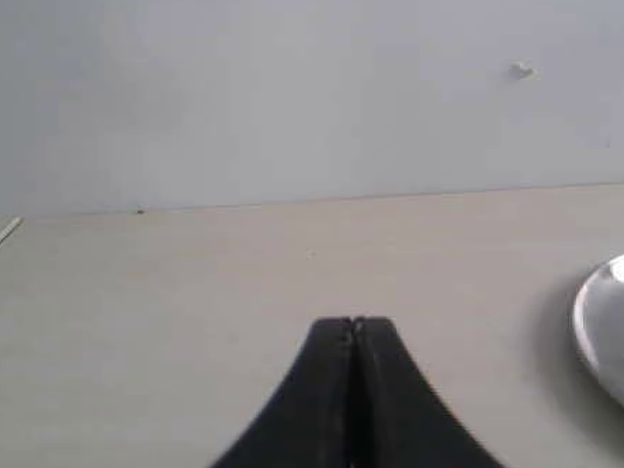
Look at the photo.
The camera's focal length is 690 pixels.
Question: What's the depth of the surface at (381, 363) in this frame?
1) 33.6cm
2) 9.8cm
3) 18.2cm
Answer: 2

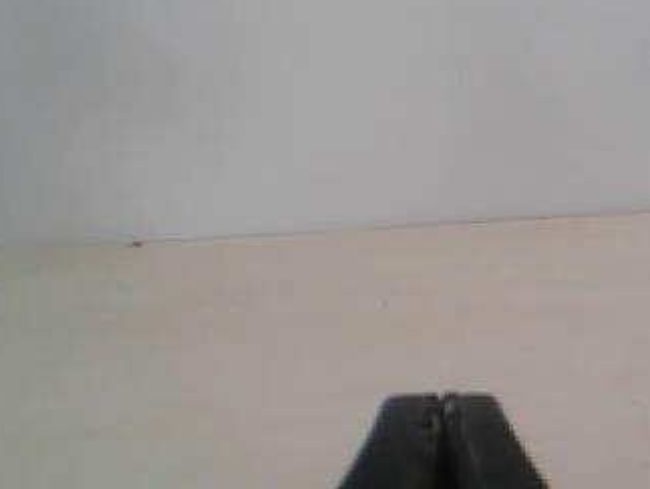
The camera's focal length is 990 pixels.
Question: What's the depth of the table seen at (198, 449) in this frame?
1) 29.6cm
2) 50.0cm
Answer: 2

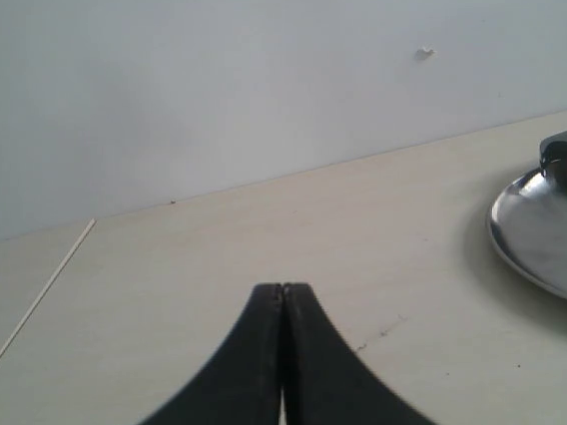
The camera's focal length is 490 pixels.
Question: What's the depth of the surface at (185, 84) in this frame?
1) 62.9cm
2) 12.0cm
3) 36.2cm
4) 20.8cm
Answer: 1

